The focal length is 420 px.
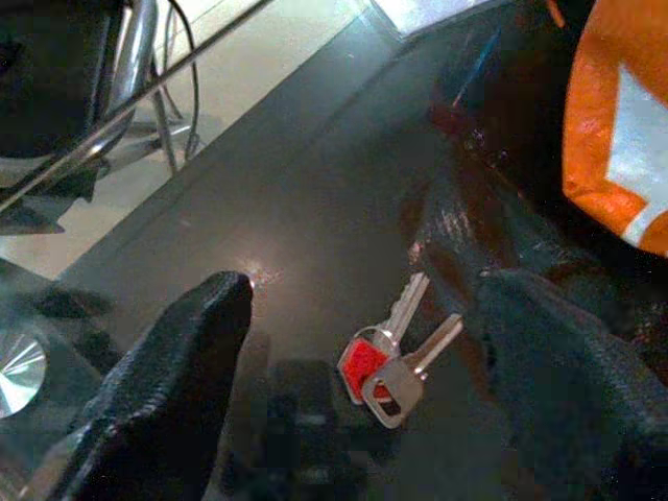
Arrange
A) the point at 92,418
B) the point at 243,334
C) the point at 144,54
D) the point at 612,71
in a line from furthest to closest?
the point at 144,54
the point at 612,71
the point at 243,334
the point at 92,418

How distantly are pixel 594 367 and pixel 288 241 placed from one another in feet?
0.42

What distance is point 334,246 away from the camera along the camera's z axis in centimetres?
17.9

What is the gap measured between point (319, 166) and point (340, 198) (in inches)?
0.72

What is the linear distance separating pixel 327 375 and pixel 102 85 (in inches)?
13.65

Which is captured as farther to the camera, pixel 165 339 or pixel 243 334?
pixel 243 334

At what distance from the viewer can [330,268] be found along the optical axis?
175mm

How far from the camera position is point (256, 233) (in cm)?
17.7

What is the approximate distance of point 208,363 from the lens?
0.08 m

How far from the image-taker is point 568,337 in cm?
7.3

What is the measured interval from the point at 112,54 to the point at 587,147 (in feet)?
1.33

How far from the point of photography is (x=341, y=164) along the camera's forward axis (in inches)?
7.61

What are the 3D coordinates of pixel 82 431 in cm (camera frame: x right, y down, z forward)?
(-3.4, 2.5, 5.7)

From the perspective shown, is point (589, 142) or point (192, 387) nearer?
point (192, 387)

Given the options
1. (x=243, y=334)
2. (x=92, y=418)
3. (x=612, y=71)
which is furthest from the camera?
(x=612, y=71)

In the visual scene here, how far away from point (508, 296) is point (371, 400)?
81 millimetres

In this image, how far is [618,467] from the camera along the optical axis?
0.193ft

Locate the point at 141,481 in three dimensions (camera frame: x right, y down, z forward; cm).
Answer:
(-2.7, 3.3, 5.9)

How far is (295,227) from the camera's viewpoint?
0.593ft

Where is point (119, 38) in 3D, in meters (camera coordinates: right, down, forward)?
(-0.202, -0.194, 0.394)

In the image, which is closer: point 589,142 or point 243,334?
point 243,334

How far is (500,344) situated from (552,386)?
0.02 m

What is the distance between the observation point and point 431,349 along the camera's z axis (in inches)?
6.36
